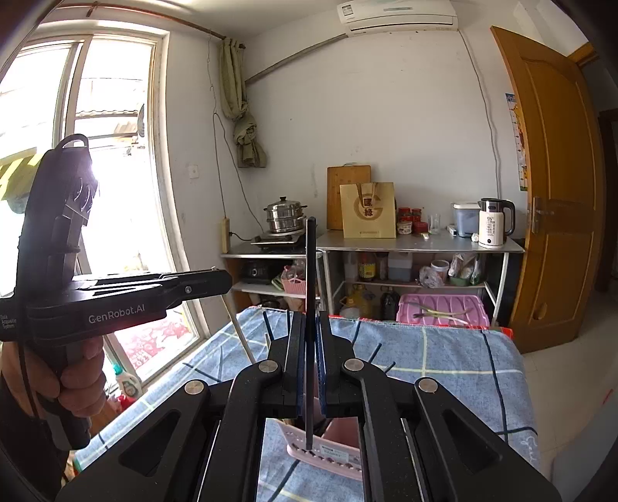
| range to pixel <295, 287> | 1.4 m |
| camera-to-pixel <230, 337> distance | 0.6 m |
| measured depth of pixel <263, 114> | 1.6 m |
| camera-to-pixel <136, 157> distance | 2.3 m |
| range to pixel <106, 208> | 2.4 m |
| sensor-to-pixel <459, 116> distance | 1.1 m |
